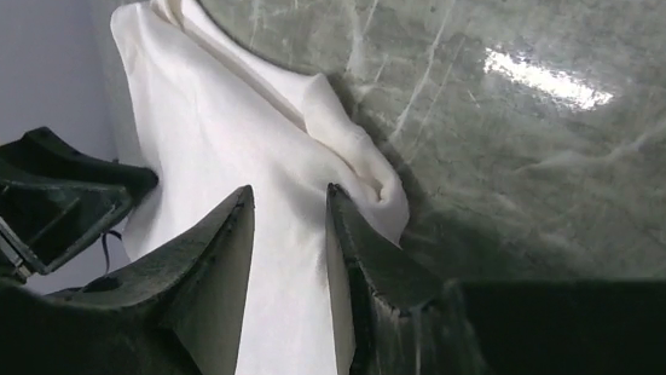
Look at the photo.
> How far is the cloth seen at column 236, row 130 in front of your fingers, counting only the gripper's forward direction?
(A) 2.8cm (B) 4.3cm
B
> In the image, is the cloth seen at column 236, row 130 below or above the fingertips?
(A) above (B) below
A
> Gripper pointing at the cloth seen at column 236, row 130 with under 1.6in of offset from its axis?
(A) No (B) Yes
B
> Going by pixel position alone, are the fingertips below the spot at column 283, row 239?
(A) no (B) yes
A
